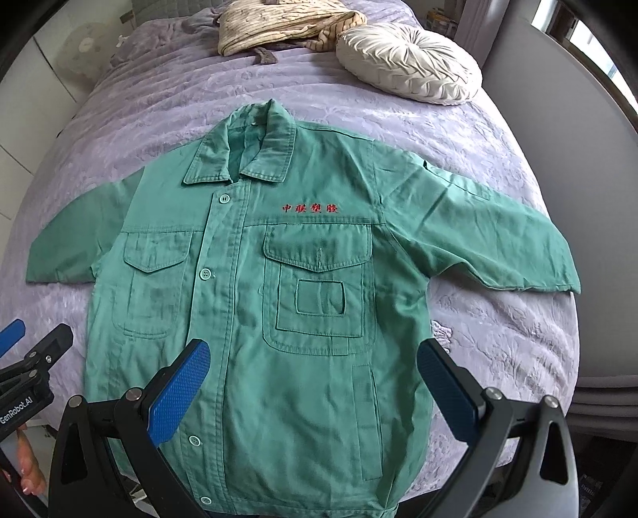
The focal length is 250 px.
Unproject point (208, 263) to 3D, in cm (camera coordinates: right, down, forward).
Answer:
(-14.5, -1.0, 32.1)

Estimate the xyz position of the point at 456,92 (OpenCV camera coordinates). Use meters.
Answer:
(0.317, -0.397, 0.371)

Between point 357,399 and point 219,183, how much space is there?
0.369 m

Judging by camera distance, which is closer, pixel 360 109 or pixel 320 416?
pixel 320 416

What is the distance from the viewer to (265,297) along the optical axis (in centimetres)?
30.4

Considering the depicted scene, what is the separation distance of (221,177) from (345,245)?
0.226 m

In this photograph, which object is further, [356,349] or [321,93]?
[321,93]

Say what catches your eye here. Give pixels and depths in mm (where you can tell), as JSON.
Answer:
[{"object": "green short-sleeved work shirt", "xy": [278, 287], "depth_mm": 308}, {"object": "round cream pleated cushion", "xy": [406, 59]}]

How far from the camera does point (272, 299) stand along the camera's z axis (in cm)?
30.3

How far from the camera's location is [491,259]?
296mm

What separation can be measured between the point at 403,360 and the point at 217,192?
0.356 meters

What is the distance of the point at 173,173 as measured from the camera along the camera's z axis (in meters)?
0.371

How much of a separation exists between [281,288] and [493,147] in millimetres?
522

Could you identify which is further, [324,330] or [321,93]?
[321,93]

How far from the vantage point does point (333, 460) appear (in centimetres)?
22.0

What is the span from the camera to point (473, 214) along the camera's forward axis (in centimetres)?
31.6

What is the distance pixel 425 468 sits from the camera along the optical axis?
0.691 feet

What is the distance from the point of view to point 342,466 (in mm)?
216
